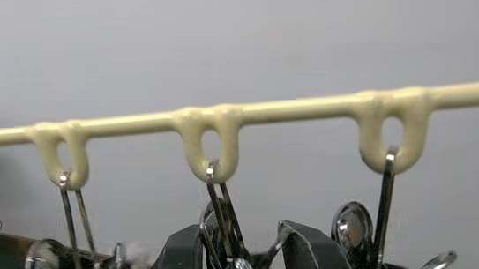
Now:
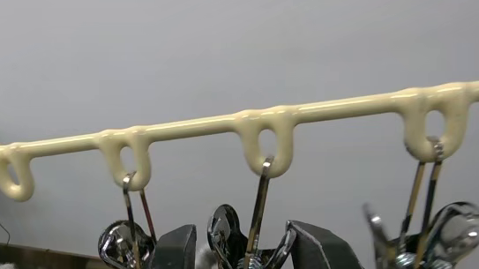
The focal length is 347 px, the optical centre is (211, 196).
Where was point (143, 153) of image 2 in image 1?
moved
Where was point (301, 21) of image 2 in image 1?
[305, 26]
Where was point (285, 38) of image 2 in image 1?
[288, 42]
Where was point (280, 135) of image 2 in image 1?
moved
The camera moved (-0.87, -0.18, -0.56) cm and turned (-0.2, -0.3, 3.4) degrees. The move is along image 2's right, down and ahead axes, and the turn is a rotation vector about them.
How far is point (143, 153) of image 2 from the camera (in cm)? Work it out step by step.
Match in image 1: it moved, so can't triangulate
Depth ≈ 13.4 cm
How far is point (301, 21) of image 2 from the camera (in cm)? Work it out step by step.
Match in image 1: (305, 26)
Lens distortion: small
With the camera's turn undone = (305, 26) rotated by (0.2, 0.3, -3.4) degrees = (297, 19)
Shift in x = 297 - 301 = -4 px, too small to triangulate
Depth ≈ 63.4 cm
